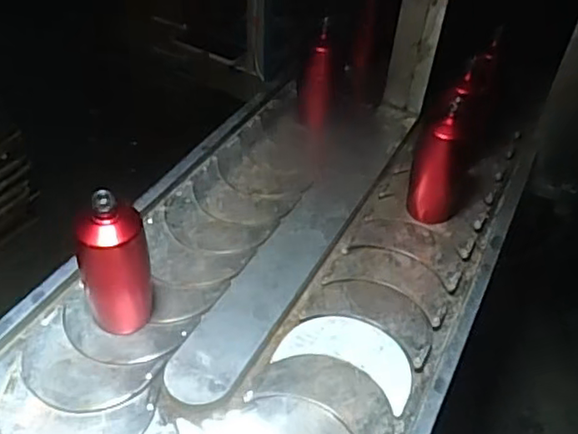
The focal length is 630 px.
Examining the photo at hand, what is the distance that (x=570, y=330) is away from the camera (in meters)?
1.653

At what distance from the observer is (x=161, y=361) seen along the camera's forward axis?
2.608 feet

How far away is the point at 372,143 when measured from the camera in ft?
3.793

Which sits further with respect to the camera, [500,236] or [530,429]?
[530,429]

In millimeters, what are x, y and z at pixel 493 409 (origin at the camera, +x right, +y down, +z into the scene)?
(491, 461, 1498)

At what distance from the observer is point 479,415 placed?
1.492 m

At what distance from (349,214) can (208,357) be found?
13.53 inches

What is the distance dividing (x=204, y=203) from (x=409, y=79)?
473 mm

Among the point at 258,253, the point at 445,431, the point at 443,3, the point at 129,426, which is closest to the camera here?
the point at 129,426

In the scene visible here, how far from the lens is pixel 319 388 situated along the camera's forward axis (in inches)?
31.01

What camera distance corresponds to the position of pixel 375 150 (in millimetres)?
1135

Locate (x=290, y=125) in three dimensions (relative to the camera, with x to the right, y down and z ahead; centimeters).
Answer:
(0.3, -17.3, 120.0)

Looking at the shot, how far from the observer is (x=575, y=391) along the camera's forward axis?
1613 mm

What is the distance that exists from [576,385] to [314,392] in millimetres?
1119

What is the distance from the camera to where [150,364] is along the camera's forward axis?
2.609ft

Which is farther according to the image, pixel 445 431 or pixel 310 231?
pixel 445 431

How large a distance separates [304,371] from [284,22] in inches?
29.52

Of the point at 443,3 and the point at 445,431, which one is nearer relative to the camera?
the point at 443,3

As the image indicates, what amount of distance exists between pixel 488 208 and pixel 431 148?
180 millimetres

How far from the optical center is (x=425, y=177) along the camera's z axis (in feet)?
3.241

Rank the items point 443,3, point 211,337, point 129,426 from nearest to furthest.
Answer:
point 129,426 < point 211,337 < point 443,3

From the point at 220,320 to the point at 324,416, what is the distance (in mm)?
192

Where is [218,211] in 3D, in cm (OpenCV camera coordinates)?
(-11.3, -0.9, 102.2)
